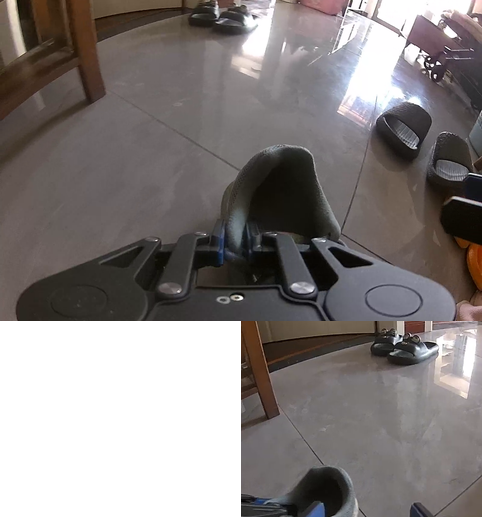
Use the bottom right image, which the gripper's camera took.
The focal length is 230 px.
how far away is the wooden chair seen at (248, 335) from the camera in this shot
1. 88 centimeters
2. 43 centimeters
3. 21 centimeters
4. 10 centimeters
2

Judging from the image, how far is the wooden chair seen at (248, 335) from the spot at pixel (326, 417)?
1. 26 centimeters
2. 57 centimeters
1

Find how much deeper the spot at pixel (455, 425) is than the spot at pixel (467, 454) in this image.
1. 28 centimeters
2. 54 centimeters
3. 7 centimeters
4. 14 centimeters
3

